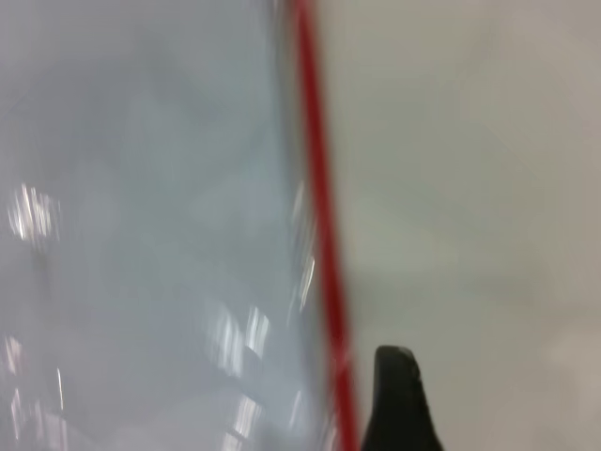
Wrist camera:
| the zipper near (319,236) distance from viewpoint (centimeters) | 25 |
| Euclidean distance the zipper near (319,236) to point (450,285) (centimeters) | 6 |
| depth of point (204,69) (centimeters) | 25 |
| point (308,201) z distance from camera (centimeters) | 25 |
